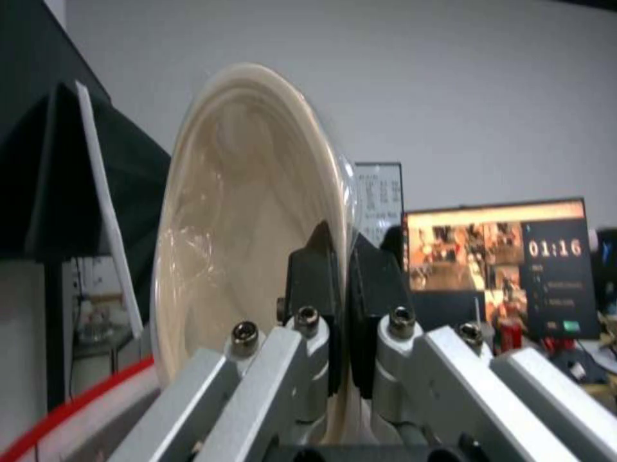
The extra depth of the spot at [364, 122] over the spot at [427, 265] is 5.5 ft.
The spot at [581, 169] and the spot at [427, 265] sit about 9.6 ft from each other.
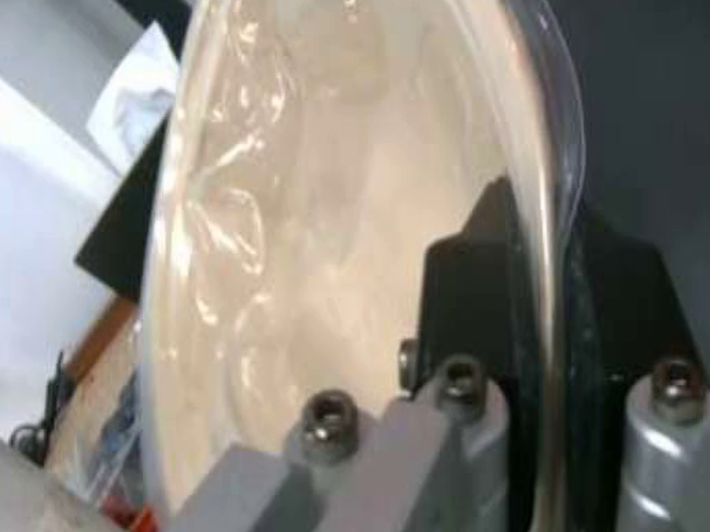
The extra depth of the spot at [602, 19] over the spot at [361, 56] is 0.2 ft.
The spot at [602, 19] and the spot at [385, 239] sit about 0.4 ft from each other.
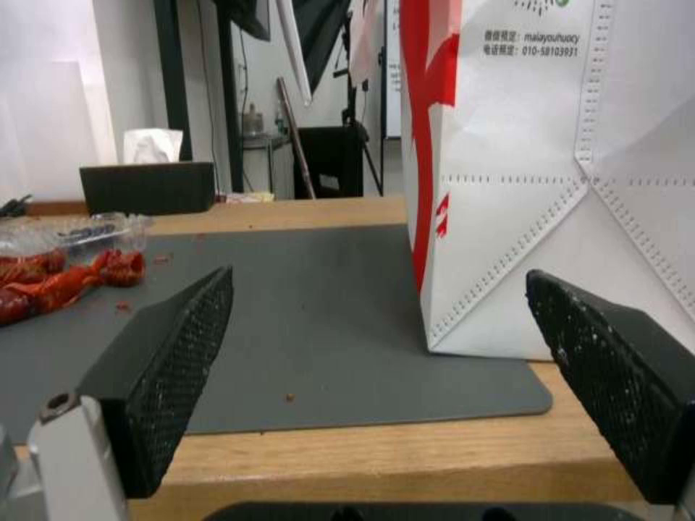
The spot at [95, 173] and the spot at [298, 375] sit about 2.1 ft from each other.
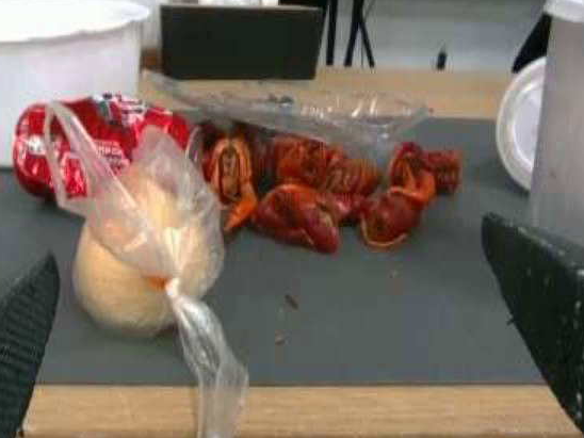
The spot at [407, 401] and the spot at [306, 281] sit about 0.3 ft from each other.
